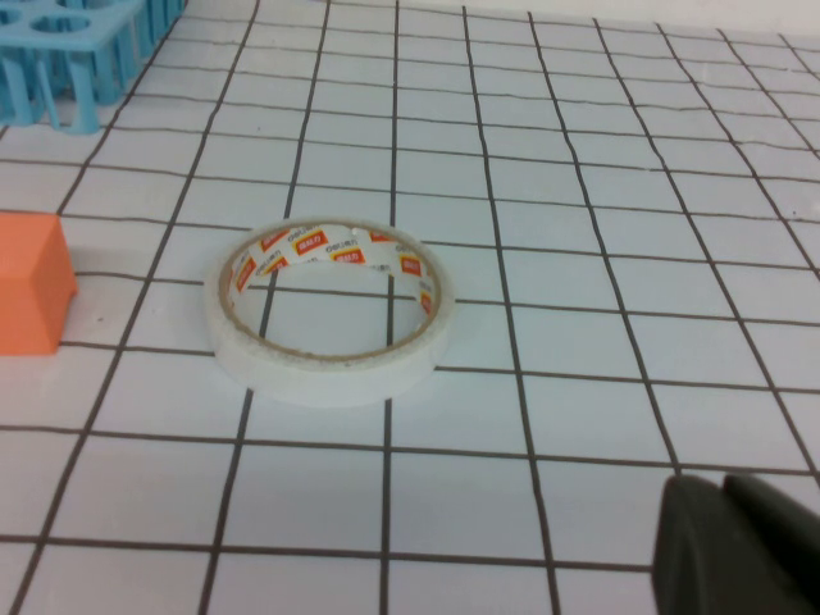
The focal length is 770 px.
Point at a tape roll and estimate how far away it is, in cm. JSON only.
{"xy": [305, 378], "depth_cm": 26.7}
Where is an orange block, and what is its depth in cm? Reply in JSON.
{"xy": [39, 285], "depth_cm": 26.5}
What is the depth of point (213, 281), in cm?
29.5
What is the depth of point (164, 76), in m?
0.456
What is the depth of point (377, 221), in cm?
36.9
